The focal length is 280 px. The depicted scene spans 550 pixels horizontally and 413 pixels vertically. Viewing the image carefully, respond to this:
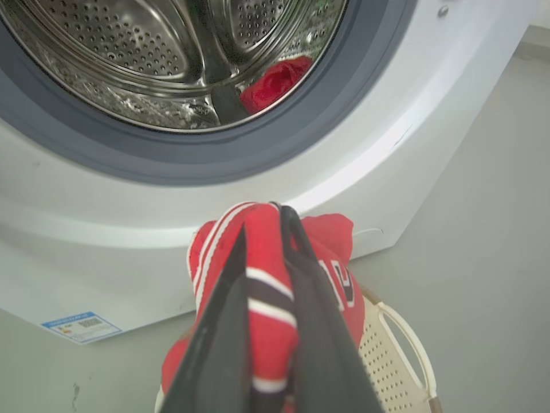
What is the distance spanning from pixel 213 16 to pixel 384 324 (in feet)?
1.99

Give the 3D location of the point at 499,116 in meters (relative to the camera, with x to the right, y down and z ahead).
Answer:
(0.737, -0.294, 0.896)

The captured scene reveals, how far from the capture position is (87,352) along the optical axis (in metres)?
0.50

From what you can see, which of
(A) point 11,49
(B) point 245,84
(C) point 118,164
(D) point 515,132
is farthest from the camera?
(D) point 515,132

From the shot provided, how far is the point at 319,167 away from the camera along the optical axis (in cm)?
35.6

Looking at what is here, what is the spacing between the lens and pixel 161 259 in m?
0.36

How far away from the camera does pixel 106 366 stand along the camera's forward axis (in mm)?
485

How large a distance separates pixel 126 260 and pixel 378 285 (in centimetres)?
45.6

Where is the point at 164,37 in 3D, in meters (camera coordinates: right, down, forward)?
(-0.212, -0.322, 0.529)

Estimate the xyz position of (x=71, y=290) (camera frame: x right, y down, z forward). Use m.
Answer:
(-0.258, 0.107, 0.359)

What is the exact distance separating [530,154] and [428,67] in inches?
29.86

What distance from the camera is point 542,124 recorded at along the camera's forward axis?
2.830 ft

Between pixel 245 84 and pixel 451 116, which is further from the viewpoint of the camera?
pixel 245 84

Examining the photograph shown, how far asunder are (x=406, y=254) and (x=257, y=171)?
0.44 meters

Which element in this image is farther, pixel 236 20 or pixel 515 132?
pixel 515 132

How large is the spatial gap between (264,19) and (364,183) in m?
0.42

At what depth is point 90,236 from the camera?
0.30 metres

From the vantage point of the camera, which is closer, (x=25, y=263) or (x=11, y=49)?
(x=11, y=49)

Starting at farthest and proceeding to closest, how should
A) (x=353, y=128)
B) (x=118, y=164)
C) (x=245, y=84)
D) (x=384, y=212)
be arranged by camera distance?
(x=245, y=84)
(x=384, y=212)
(x=353, y=128)
(x=118, y=164)

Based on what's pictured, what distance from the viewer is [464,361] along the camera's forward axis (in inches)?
18.94

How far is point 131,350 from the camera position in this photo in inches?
19.69

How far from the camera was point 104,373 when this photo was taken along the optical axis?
0.48 metres

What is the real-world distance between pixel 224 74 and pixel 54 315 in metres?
0.53
